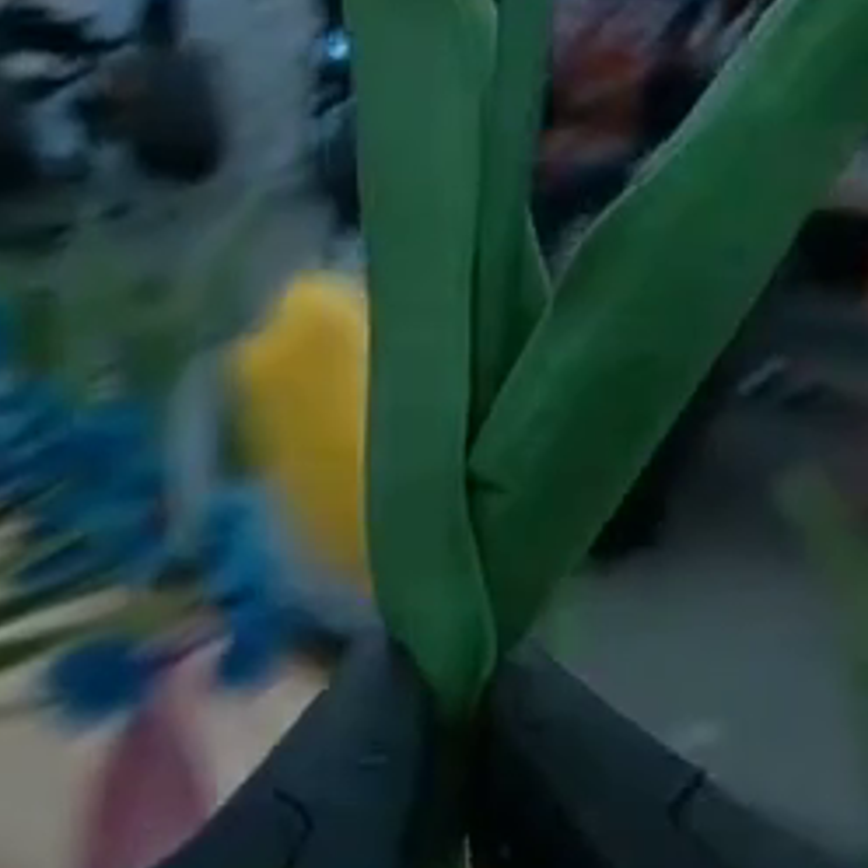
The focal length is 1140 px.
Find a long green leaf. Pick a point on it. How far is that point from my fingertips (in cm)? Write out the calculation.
Where the fingertips would meet: pixel (450, 678), depth ≈ 10.9 cm
Long green leaf: pixel (691, 239), depth ≈ 9.8 cm
Forward = object depth − fingertip depth = 9.8 − 10.9 = -1.1 cm
Right of the fingertips ≈ 2.0 cm
Down from the fingertips ≈ -4.0 cm
Straight-line distance = √(forward² + right² + down²) = √((-1.1)² + 2.0² + (-4.0)²) = 4.6 cm
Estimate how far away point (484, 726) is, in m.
0.09
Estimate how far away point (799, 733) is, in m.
1.96
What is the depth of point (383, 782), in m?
0.07
